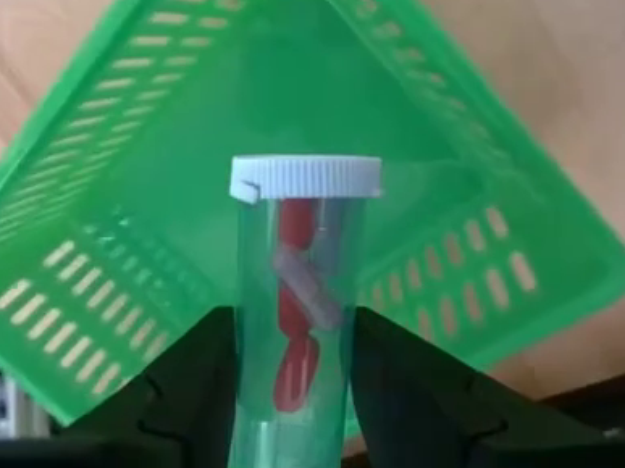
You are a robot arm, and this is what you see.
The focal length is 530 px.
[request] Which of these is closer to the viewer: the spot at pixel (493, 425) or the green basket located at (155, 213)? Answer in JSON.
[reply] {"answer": "spot at pixel (493, 425)"}
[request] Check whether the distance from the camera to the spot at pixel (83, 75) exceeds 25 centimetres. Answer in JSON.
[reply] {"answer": false}
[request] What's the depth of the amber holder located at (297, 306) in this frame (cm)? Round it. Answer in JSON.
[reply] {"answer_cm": null}
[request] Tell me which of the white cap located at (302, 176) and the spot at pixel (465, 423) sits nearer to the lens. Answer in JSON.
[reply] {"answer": "spot at pixel (465, 423)"}
